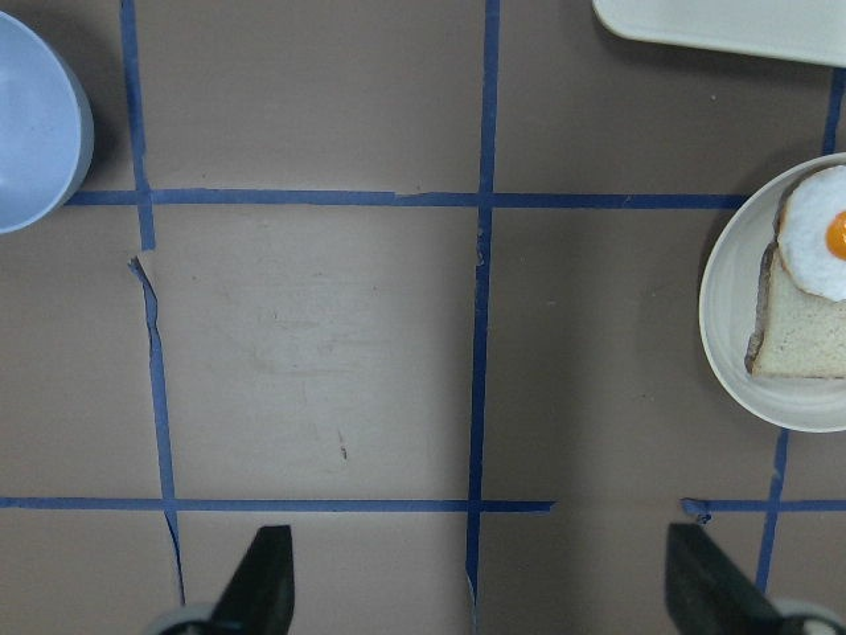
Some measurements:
### If the goal is to move the gripper away from the plate at (x=797, y=404), is the correct sideways direction left or right?
left

### How should the gripper move laterally to back off from the bread slice at (x=797, y=340): to the right or to the left?
left

### Along the gripper's pointing axis, does a displacement of 50 cm leave the fingertips short of the plane level with the bread slice at (x=797, y=340)?
nope

